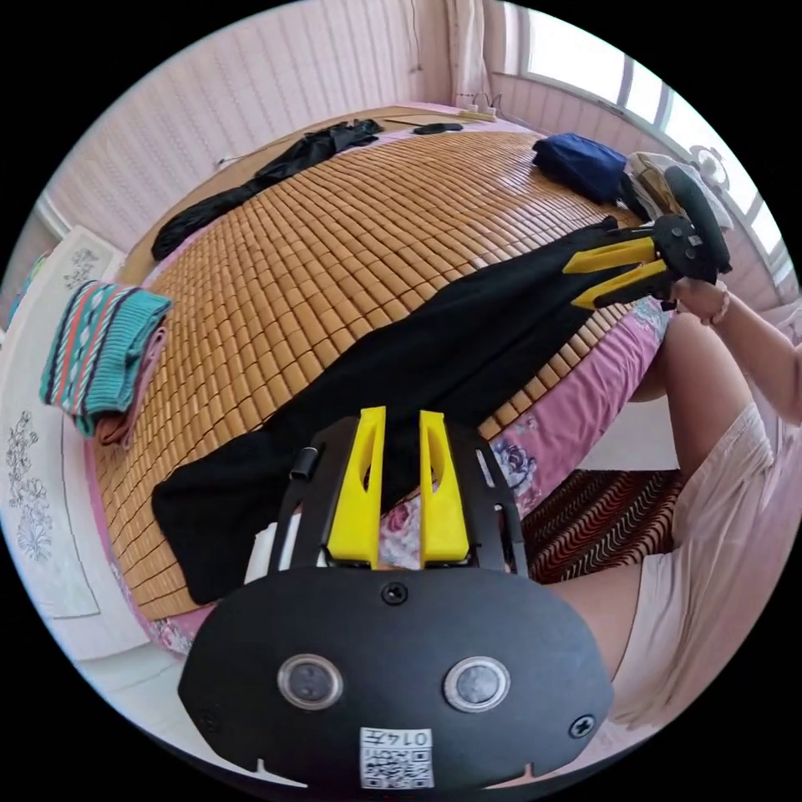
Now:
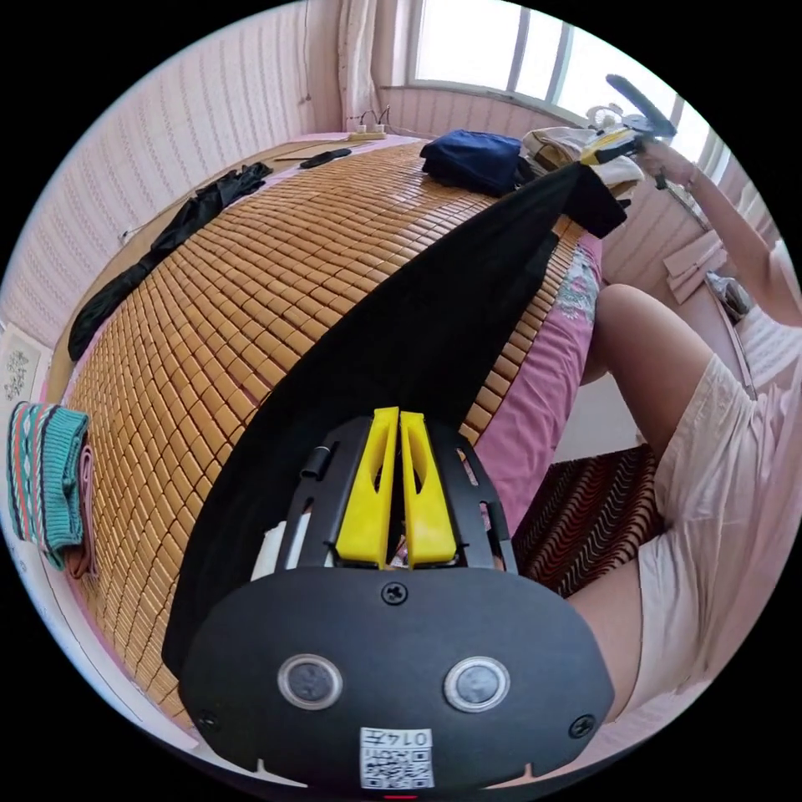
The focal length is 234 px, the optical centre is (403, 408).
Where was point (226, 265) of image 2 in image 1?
[341, 202]
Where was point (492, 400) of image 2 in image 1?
[562, 369]
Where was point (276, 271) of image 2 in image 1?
[391, 216]
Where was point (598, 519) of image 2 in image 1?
[616, 524]
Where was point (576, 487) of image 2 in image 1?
[603, 493]
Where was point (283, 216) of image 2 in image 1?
[399, 172]
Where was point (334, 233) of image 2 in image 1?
[447, 197]
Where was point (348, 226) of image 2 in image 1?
[461, 195]
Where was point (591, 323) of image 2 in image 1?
[658, 340]
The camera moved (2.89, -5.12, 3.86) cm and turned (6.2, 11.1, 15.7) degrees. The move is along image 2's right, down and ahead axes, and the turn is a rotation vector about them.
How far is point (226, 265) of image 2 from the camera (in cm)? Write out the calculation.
In image 1: (341, 202)
Lens distortion: too large to triangulate
Depth by eye: about 28.7 cm
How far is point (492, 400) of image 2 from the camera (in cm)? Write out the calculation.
In image 1: (562, 369)
Lens distortion: too large to triangulate
Depth by eye: about 22.5 cm
